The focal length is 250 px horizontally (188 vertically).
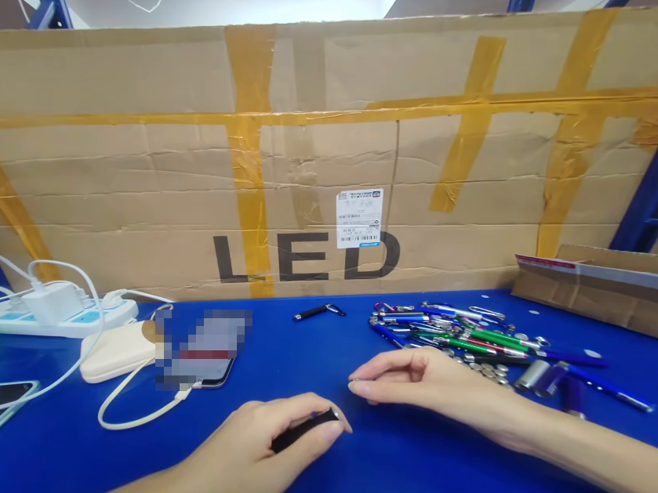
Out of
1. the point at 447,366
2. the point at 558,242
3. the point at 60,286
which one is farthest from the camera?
the point at 558,242

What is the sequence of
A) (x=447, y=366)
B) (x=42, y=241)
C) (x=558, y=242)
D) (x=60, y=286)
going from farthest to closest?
(x=558, y=242)
(x=42, y=241)
(x=60, y=286)
(x=447, y=366)

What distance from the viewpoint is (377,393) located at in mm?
192

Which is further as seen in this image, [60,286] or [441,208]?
[441,208]

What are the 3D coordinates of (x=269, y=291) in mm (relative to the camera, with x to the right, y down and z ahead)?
(-116, 114, 458)

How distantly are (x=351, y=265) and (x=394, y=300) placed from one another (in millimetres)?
109

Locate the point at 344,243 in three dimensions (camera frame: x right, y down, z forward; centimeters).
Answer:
(2.3, -0.6, 45.0)

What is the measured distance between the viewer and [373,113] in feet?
1.257

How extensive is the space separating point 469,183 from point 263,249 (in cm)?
36.6

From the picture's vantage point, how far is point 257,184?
0.379 meters

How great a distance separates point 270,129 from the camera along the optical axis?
35.9 cm

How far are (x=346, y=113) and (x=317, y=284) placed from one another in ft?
1.209

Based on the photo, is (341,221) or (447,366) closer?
(447,366)

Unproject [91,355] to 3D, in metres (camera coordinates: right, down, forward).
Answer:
(-0.265, 0.163, 0.229)

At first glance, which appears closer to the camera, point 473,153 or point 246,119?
point 246,119

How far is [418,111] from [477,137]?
0.338 ft

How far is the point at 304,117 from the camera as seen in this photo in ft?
1.203

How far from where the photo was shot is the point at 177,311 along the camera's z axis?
14.22 inches

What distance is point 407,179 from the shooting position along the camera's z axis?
0.423 meters

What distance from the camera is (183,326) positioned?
0.336 metres

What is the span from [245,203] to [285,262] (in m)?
0.153

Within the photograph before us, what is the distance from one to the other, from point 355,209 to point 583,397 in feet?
1.191

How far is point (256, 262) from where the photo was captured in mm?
435
